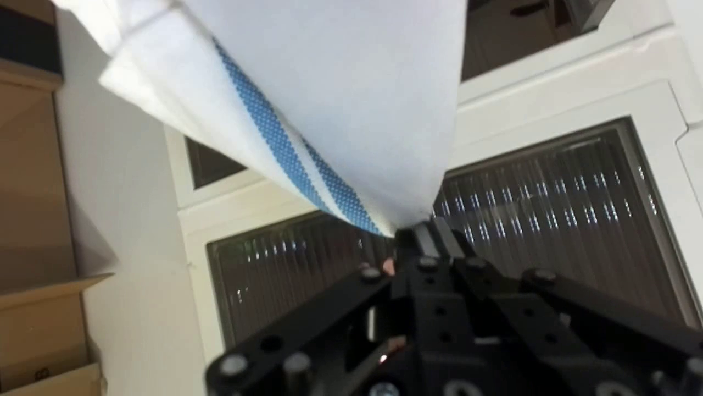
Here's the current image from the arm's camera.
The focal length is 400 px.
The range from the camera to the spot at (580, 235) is 48.9 cm.
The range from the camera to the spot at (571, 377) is 7.5 cm.
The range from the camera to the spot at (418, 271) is 12.4 cm.
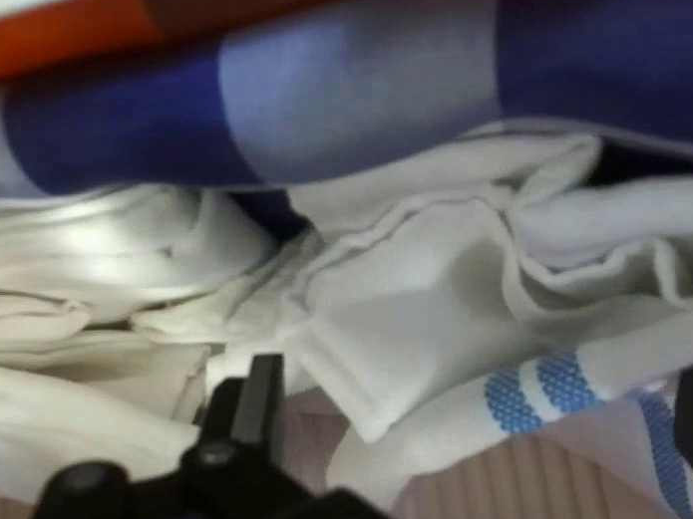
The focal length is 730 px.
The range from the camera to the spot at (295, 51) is 11.1 cm.
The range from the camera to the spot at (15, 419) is 22.4 cm.
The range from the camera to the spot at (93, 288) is 19.5 cm.
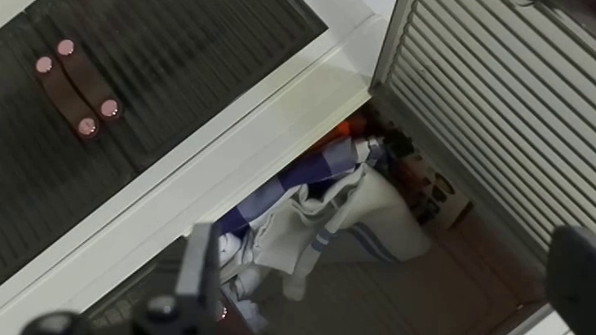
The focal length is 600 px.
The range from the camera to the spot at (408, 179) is 58.8 cm.
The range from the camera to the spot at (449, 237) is 71.4 cm.
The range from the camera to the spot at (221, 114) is 48.3 cm.
